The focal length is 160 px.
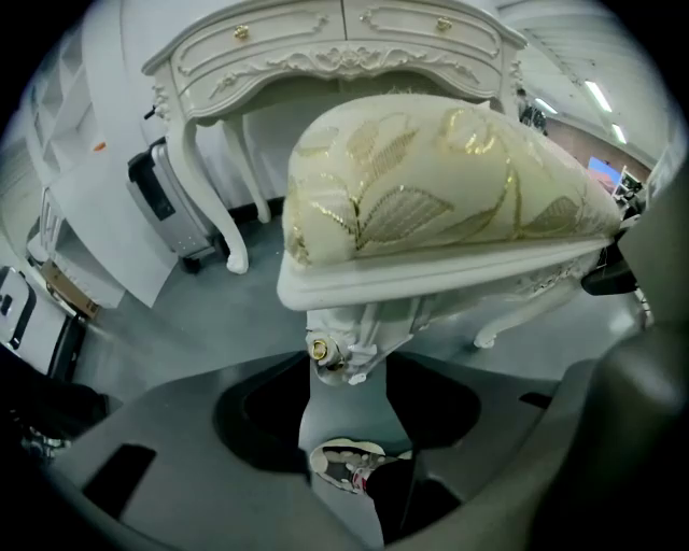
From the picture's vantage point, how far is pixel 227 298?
1.716ft

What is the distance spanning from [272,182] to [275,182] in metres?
0.011

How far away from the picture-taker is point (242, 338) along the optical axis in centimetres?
43.6

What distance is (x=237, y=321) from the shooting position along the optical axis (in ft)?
1.538

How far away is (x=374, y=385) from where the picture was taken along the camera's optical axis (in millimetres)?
334

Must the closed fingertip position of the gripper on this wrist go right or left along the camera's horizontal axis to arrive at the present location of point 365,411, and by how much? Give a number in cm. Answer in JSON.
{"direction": "right", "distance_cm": 3.3}

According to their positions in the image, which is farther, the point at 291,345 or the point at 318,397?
the point at 291,345

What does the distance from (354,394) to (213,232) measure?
2.439ft

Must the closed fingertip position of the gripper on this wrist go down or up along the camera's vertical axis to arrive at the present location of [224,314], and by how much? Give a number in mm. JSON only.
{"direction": "down", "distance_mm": 93}

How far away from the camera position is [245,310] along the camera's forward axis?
49.3 centimetres

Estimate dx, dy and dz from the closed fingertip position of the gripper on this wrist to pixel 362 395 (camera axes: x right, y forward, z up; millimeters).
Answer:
(26, 215, -232)

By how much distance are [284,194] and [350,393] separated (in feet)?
2.978

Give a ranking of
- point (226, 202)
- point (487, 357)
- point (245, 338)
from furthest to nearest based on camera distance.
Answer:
1. point (226, 202)
2. point (245, 338)
3. point (487, 357)

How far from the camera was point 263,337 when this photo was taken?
439 mm

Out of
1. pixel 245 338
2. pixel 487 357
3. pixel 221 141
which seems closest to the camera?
pixel 487 357

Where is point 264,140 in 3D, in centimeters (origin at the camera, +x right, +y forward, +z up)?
(-37.5, 56.7, 60.1)

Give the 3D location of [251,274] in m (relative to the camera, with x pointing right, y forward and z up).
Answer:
(-0.379, 0.588, -0.007)

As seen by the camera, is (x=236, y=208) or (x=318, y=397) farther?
(x=236, y=208)

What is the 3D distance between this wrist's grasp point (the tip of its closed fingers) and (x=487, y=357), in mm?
455

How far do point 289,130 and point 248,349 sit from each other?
2.826ft

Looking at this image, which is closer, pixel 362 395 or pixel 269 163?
pixel 362 395

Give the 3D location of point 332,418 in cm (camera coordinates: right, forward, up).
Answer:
(-3.5, 29.7, -33.1)

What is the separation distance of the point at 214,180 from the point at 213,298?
627 mm

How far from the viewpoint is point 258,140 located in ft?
1.842

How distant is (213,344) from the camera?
41.8 centimetres

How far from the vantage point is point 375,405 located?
1.012 ft

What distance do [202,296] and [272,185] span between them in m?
0.621
